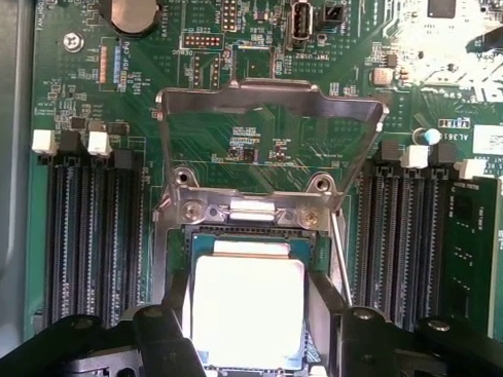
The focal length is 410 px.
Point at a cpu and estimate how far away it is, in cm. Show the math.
Position in the image: (248, 310)
Endpoints: (245, 368), (251, 258)
Span in pixels = √((251 − 245)² + (368 − 258)²) = 110 px
Physical span ≈ 4.4 cm
Depth = focal length × physical span ÷ span in pixels = 410 × 4.4 ÷ 110 = 16.4 cm
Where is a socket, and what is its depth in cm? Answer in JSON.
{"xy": [234, 231], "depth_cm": 15.9}
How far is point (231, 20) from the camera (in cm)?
16.2
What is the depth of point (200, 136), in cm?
16.3
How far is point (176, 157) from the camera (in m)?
0.163
